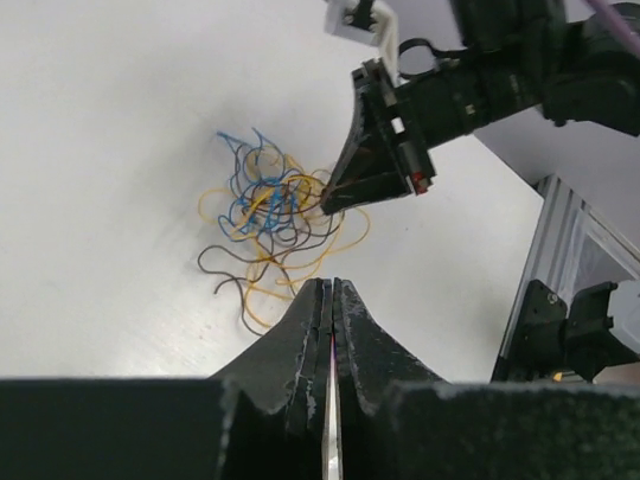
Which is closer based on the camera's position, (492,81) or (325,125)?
(492,81)

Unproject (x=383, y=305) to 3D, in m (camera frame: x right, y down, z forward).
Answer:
(0.072, 0.074, 0.580)

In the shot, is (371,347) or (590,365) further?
(590,365)

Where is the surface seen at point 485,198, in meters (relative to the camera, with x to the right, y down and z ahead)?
(0.235, -0.059, 0.717)

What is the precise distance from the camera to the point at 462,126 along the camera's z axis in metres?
0.393

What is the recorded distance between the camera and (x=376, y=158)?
42.1cm

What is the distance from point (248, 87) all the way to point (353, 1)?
26.4cm

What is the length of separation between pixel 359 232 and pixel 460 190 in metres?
0.188

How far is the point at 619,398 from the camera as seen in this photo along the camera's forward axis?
0.031 meters

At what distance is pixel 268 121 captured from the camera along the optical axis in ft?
1.946

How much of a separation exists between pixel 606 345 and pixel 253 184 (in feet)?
1.350

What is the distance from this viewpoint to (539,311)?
681 mm

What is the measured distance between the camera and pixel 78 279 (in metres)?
0.449

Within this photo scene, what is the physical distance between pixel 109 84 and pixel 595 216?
0.752 metres

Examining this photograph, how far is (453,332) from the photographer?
24.05 inches

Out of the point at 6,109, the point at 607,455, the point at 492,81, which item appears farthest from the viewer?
the point at 6,109

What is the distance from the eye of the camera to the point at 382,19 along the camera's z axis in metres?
0.365

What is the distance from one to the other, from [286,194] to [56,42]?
0.277 m

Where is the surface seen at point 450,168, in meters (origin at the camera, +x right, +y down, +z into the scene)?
(0.184, -0.099, 0.706)

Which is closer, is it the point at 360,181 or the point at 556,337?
the point at 360,181

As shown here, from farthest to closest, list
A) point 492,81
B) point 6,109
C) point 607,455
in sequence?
point 6,109, point 492,81, point 607,455

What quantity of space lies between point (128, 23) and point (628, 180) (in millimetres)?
732

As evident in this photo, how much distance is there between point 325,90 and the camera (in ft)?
2.130
